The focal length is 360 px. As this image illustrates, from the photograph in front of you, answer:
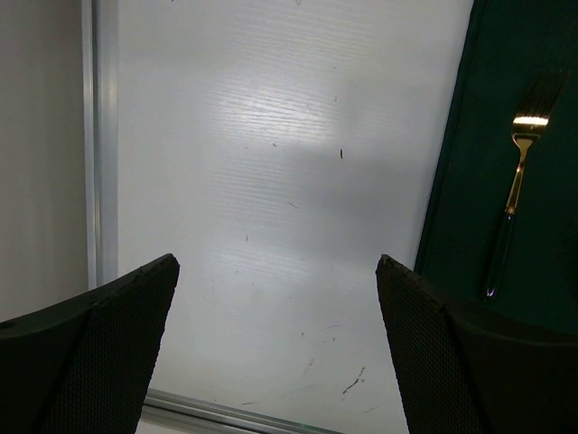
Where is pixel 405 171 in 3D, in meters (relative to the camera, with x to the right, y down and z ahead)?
(0.100, -0.042, 0.302)

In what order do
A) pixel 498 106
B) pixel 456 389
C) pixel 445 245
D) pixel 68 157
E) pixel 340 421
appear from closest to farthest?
pixel 456 389
pixel 498 106
pixel 445 245
pixel 68 157
pixel 340 421

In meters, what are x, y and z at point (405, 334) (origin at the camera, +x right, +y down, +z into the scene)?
(0.037, 0.036, 0.111)

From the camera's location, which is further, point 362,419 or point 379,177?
point 362,419

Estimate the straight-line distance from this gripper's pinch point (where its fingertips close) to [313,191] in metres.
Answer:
0.18

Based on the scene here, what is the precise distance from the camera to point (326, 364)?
0.36 m

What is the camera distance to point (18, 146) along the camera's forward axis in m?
0.35

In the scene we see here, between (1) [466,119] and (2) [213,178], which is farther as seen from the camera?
(2) [213,178]

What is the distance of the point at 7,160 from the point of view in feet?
1.15

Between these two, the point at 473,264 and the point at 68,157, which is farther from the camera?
the point at 68,157

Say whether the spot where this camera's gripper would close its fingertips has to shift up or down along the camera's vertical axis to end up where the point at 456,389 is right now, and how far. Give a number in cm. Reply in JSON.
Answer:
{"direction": "down", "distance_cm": 2.1}

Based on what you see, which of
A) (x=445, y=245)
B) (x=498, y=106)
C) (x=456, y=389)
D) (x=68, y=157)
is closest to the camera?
(x=456, y=389)

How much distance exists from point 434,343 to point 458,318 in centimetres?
1.1

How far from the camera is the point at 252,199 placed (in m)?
0.33

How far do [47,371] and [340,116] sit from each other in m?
0.27

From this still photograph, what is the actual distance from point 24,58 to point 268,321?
0.34 m

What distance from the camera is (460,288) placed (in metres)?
0.31

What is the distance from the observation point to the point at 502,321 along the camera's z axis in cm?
8.1

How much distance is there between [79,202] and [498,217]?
1.328ft

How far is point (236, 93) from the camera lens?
307mm

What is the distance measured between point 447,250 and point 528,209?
0.234ft

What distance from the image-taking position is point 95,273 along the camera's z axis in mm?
386

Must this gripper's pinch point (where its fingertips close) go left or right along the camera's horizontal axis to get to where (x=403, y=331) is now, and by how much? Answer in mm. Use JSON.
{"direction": "right", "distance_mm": 43}

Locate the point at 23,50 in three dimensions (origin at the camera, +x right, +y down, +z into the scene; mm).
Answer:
(-241, -155, 320)

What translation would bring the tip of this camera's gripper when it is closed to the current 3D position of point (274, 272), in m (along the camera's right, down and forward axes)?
(-0.009, 0.034, 0.197)

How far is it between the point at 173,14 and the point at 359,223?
0.24m

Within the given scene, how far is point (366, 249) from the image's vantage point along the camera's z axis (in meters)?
0.33
